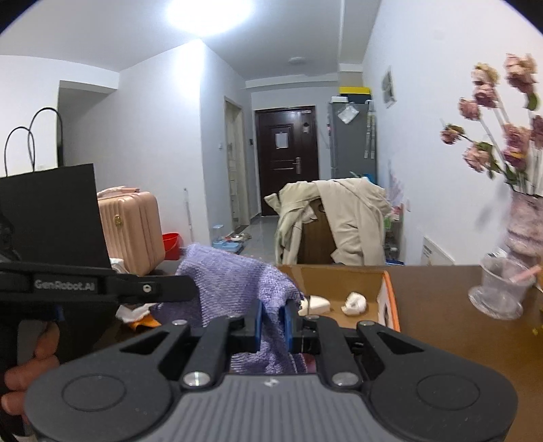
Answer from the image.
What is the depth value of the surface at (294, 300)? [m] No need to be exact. 0.14 m
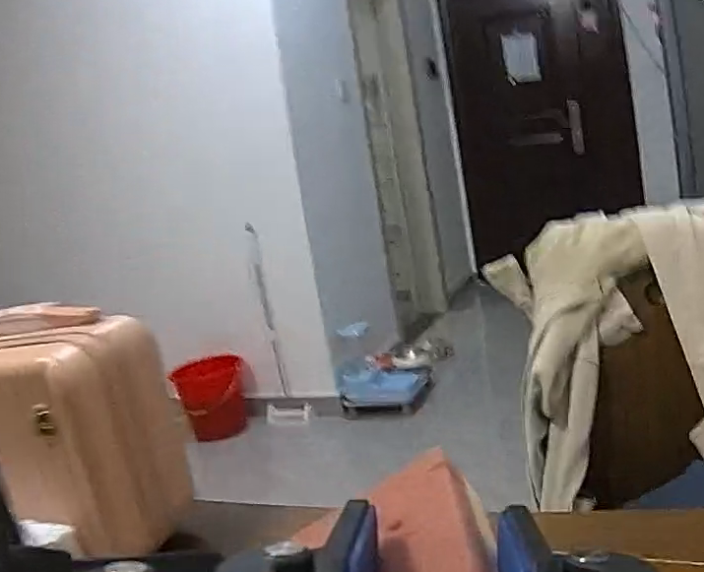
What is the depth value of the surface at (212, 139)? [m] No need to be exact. 2.96 m
